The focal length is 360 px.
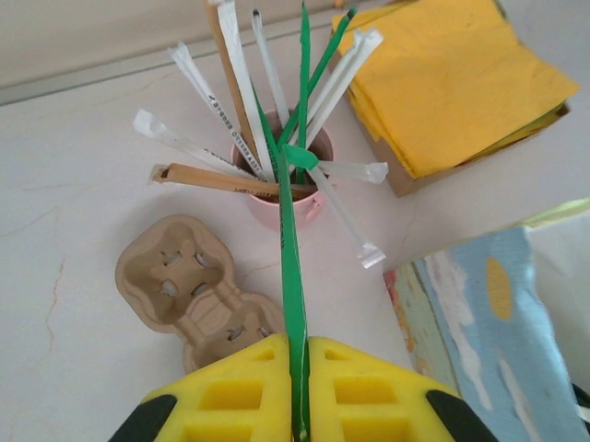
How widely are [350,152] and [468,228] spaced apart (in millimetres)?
167

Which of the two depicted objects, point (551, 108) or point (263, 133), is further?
point (551, 108)

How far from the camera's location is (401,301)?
0.37 metres

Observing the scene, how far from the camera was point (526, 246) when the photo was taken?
151 mm

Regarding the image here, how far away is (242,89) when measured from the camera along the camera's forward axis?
0.28 m

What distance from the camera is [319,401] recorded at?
0.06 metres

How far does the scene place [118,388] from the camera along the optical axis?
380 mm

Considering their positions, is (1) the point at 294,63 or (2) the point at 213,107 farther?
(1) the point at 294,63

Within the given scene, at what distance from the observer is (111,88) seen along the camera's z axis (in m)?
0.46

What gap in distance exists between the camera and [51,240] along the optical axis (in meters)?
0.41

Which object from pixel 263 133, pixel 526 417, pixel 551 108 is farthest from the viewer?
pixel 551 108

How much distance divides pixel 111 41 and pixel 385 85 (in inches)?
13.77

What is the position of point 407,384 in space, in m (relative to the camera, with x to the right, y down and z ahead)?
(0.021, 0.030, 0.066)

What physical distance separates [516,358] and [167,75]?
1.560 feet

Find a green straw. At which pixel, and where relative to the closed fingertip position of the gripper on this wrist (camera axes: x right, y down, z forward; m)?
(293, 267), offset (-0.002, -0.020, 0.019)

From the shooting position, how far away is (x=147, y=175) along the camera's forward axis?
1.428 feet

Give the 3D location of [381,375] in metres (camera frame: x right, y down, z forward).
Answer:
(0.017, 0.030, 0.070)

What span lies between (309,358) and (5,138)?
53.0cm
